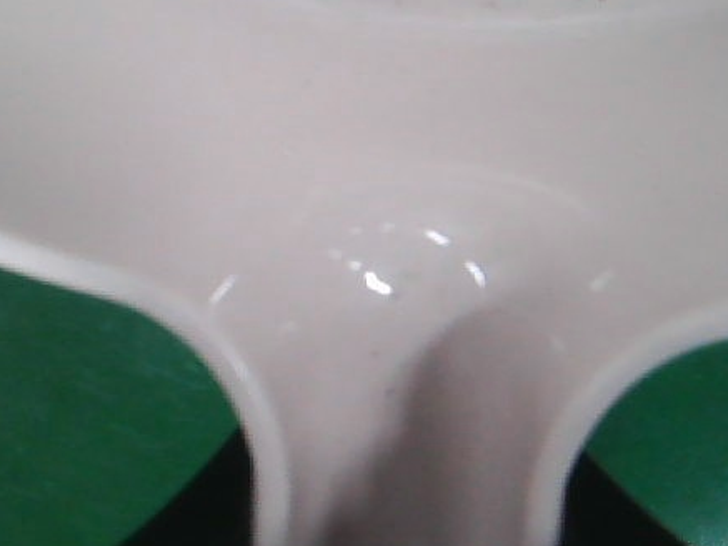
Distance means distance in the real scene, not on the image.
direct distance point (387, 388)–point (264, 435) - 1.6 centimetres
direct distance point (532, 227)–point (274, 503) - 5.1 centimetres
direct distance point (337, 340)–point (560, 99) - 4.7 centimetres
camera range to point (532, 227) - 11.2 centimetres
farther target (point (560, 99), point (274, 503)) - point (560, 99)
point (387, 388) range from camera - 10.4 centimetres
camera range to point (129, 153) - 11.3 centimetres
camera range to point (337, 340) - 11.0 centimetres
